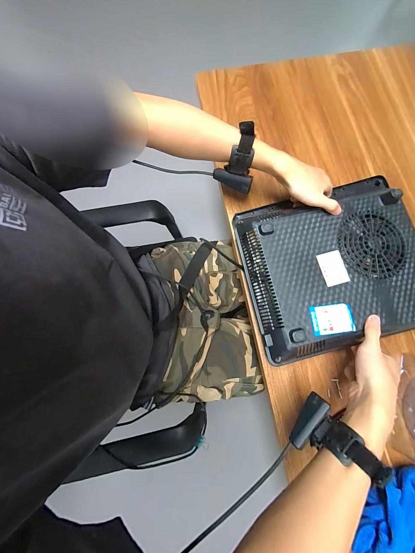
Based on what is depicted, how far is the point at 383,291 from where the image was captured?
37.6 centimetres

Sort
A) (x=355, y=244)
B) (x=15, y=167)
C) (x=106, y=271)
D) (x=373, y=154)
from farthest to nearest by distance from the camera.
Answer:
(x=373, y=154), (x=355, y=244), (x=106, y=271), (x=15, y=167)

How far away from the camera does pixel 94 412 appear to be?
29.8cm

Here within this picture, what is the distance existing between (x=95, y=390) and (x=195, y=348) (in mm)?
299

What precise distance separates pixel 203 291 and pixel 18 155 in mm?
410

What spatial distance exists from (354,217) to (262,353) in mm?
299

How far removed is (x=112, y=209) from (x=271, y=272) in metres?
0.414

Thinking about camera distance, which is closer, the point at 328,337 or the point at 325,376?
the point at 328,337

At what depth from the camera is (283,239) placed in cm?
39.0

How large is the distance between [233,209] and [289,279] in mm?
194

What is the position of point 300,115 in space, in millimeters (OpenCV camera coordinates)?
(221, -379, 509)

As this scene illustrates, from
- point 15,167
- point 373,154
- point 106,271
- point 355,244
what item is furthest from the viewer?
point 373,154

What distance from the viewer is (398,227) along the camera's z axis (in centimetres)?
39.7

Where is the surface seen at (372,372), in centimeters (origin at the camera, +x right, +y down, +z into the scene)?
(21.6, 12.4, 29.9)

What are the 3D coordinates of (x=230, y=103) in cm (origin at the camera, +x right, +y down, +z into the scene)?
(5.8, -42.1, 53.6)

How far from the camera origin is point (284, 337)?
36.5 centimetres

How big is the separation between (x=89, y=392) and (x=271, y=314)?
0.270 metres

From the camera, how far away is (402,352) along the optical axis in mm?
431

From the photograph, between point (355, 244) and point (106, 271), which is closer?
point (106, 271)

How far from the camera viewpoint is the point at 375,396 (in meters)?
0.279

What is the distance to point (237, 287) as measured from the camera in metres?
0.612

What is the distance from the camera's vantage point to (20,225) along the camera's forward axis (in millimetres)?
235

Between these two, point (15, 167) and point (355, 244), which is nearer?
point (15, 167)
